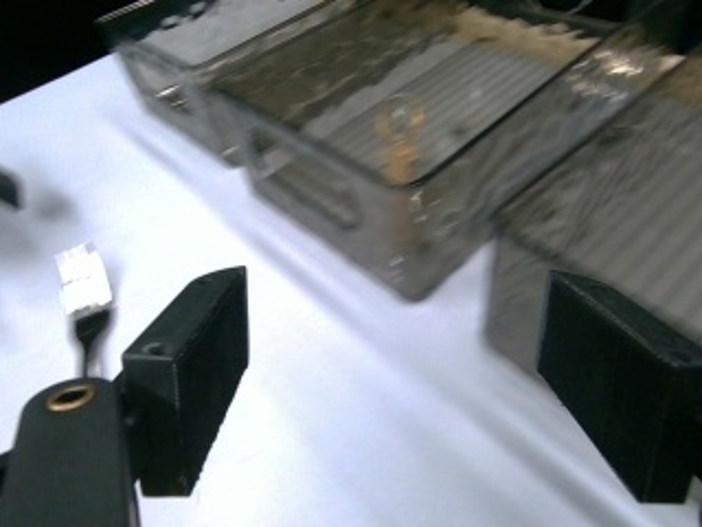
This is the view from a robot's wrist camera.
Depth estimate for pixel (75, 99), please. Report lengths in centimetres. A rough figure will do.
46 centimetres
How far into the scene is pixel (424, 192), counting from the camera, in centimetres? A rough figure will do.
19 centimetres
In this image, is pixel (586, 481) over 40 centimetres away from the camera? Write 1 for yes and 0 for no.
0
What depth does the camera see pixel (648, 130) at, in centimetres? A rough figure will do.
23 centimetres
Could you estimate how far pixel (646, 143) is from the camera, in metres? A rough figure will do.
0.24 metres
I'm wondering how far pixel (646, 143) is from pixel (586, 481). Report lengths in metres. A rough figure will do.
0.17 metres
